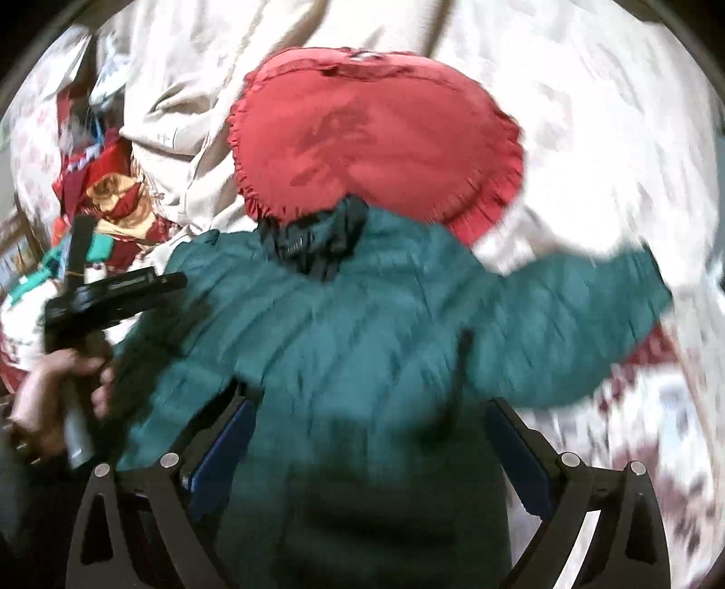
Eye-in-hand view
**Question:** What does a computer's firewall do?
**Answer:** It filters network traffic.

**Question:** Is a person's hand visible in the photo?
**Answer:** Yes, at the left side.

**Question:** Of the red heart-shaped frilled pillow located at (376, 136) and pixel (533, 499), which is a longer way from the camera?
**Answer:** The red heart-shaped frilled pillow located at (376, 136) is the farther one.

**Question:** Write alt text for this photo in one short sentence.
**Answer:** A dark green garment lies spread out below a red frilled cushion, with gripper jaws in the foreground and a hand holding a black device at the left.

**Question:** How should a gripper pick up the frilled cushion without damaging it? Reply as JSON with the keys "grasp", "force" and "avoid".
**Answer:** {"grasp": "pinch a fold of the padded body", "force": "gentle but firm", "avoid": "pulling on the frilled trim"}

